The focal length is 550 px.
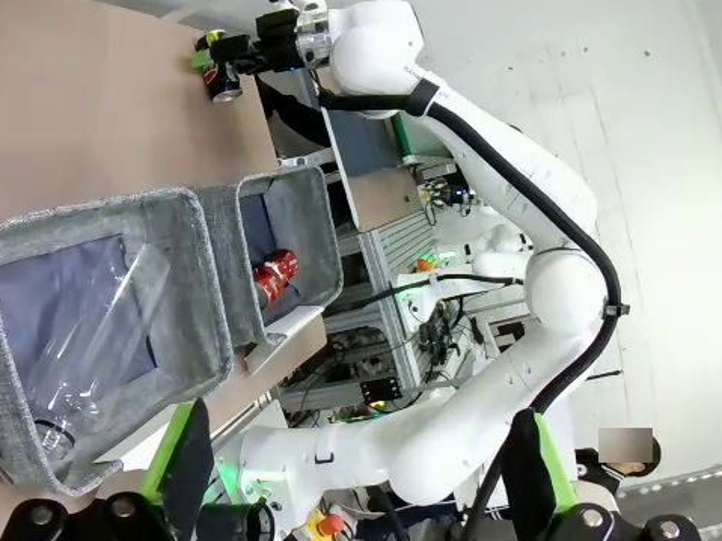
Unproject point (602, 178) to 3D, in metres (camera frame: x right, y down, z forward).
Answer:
(1.469, -0.561, 3.083)

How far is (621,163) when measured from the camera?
3031 millimetres

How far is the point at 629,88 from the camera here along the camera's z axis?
115.05 inches

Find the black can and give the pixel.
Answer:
(226, 85)

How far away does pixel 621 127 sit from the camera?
298.9 cm

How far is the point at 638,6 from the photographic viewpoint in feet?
9.13

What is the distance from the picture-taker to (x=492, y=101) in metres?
3.18

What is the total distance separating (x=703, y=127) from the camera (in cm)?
282.7

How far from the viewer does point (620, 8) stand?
2822 millimetres

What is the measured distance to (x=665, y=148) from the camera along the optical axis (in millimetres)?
2936
